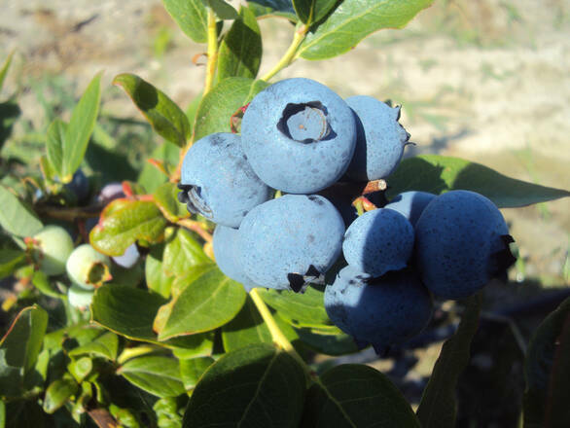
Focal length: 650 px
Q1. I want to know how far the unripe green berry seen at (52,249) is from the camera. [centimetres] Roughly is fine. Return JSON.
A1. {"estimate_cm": 13}

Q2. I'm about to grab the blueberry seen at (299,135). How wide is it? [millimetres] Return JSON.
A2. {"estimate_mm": 16}

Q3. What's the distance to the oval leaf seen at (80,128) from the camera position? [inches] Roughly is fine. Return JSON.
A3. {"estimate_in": 6}

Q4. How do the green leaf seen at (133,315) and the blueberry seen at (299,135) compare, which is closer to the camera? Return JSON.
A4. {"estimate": "blueberry"}

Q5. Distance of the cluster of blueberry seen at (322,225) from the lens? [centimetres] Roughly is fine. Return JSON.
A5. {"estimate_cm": 9}

